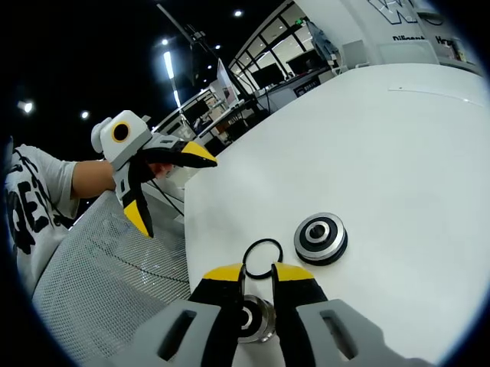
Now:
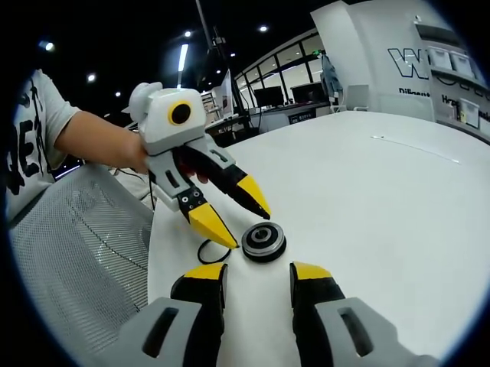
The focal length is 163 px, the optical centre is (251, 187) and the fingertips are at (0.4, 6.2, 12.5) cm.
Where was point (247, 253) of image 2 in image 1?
[304, 258]
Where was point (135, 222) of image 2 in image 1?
[169, 240]
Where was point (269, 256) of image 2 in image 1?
[331, 258]
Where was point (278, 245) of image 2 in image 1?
[340, 242]
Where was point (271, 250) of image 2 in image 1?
[333, 250]
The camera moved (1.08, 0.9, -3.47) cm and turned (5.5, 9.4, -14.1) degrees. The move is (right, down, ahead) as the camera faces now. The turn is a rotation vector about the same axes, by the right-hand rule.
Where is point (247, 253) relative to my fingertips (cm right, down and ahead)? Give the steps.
Match in image 1: (304, 258)
Lens distortion: too large to triangulate
Depth by eye ~ 14.2 cm
Right of the camera ~ -0.4 cm
Down from the camera ~ 6.1 cm
Offset = (right, down, depth) - fingertips = (-0.4, 6.1, 14.2) - (0.4, 6.2, 12.5) = (-0.8, -0.1, 1.7) cm
If I closed now, would that point be between the fingertips? no
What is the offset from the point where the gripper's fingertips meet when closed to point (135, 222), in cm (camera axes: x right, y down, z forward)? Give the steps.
Match in image 1: (169, 240)
Lens distortion: too large to triangulate
Depth by eye ~ 24.5 cm
Right of the camera ~ -21.9 cm
Down from the camera ~ 6.7 cm
Offset = (right, down, depth) - fingertips = (-21.9, 6.7, 24.5) - (0.4, 6.2, 12.5) = (-22.3, 0.5, 12.0) cm
If I closed now, would that point be between the fingertips? no
